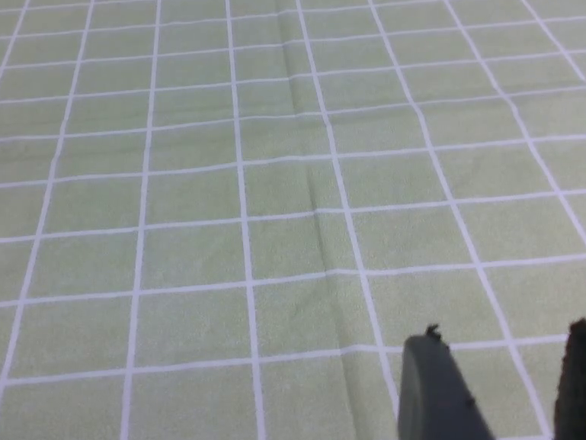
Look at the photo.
The depth of pixel [158, 191] exceeds that of pixel [533, 424] by 3.6 in.
The distance between the lens and pixel [289, 433] is 9.4 in.
Measured from the camera, the closer of pixel [57, 16] and pixel [47, 241] is pixel [47, 241].
